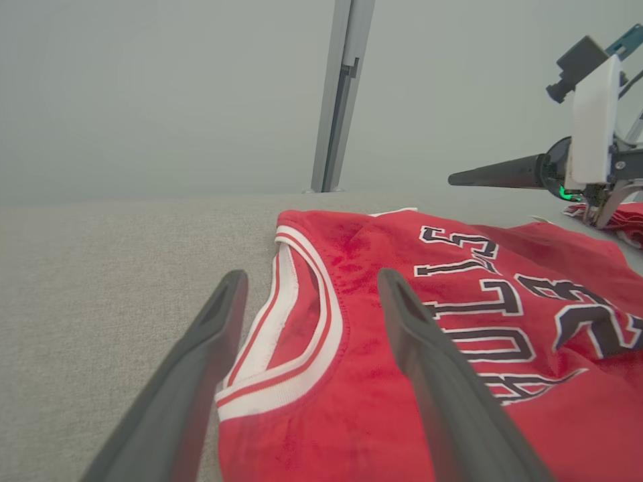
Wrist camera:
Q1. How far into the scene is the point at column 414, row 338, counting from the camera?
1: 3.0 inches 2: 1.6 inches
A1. 1

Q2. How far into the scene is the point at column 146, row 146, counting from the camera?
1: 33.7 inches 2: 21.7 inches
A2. 2

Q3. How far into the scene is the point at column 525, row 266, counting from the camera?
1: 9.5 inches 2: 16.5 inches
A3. 1

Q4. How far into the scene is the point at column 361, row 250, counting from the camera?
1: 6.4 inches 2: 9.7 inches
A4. 2

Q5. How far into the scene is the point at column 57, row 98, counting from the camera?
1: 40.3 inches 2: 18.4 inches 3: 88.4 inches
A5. 2

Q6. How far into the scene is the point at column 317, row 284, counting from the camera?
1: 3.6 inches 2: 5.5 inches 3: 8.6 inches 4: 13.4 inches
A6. 3

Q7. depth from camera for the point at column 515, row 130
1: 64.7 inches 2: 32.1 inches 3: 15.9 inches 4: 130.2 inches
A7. 2

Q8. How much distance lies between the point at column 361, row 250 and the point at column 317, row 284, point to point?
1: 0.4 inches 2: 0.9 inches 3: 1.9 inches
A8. 3

